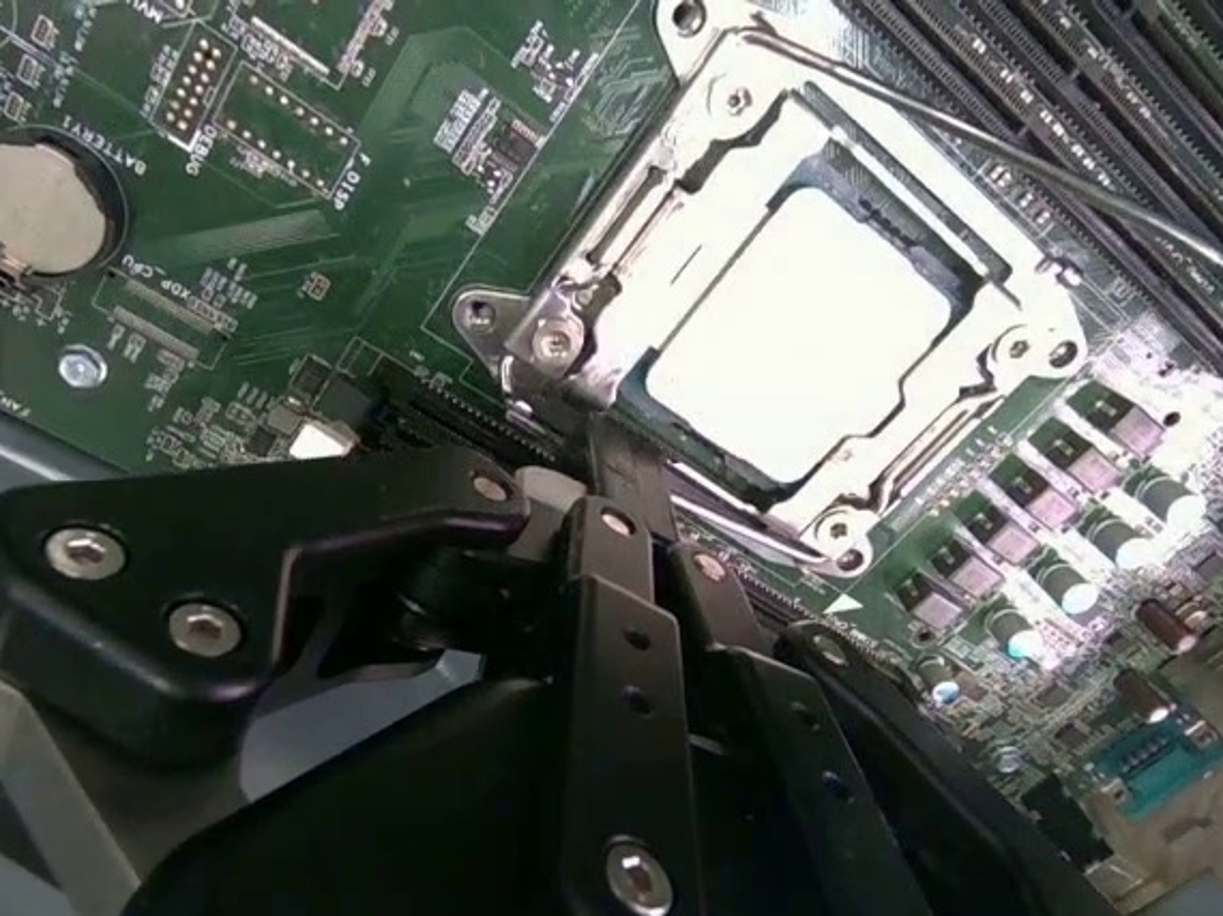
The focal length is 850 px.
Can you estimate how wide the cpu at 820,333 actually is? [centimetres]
About 4.4 centimetres.
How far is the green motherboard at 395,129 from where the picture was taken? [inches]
About 5.2 inches.
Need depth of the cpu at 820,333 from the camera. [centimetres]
About 14.7 centimetres.
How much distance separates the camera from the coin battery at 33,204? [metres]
About 0.129 metres.
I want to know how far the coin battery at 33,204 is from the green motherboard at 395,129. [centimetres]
About 5.7 centimetres.
